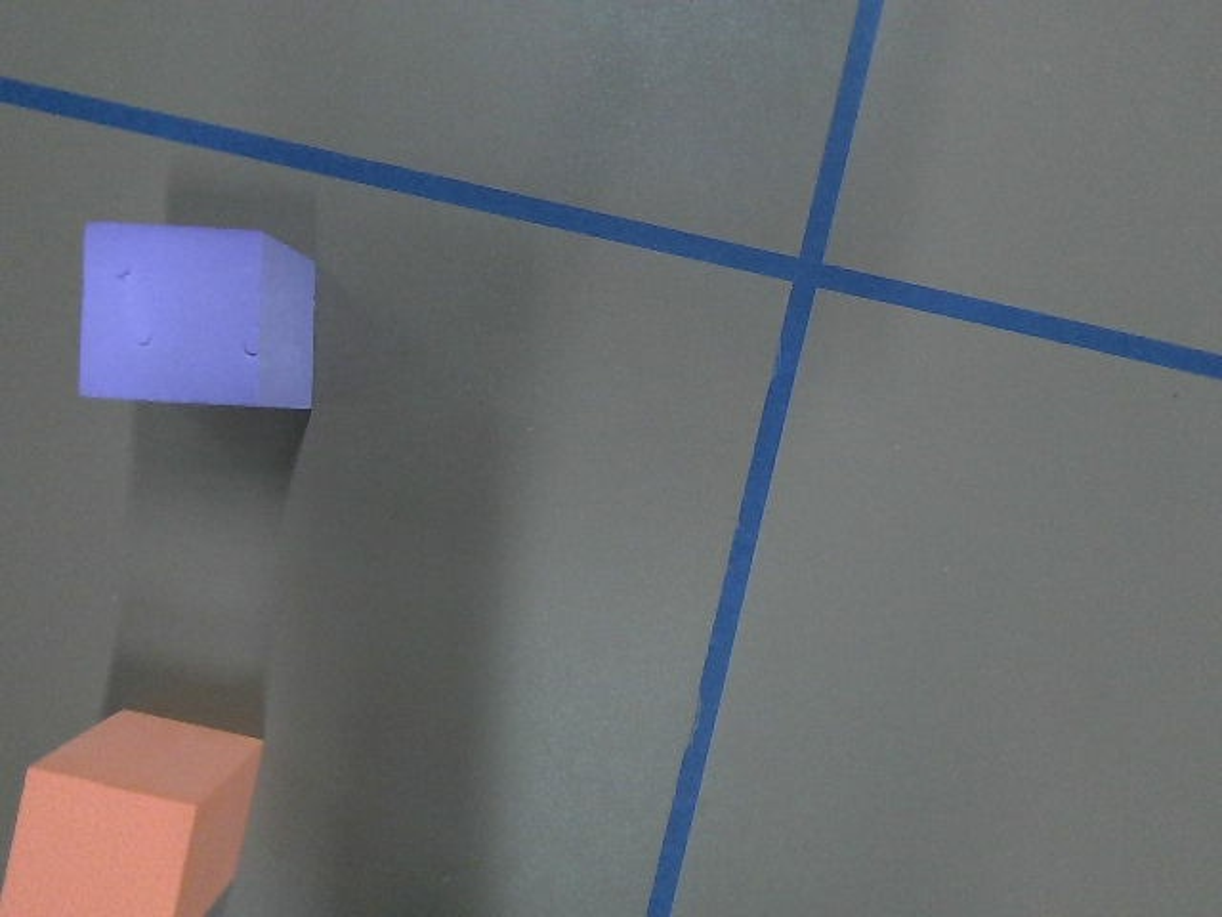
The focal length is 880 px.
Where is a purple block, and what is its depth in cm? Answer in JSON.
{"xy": [197, 316], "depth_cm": 30.2}
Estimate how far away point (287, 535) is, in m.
0.366
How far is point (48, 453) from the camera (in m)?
0.363
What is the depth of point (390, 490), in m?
0.366
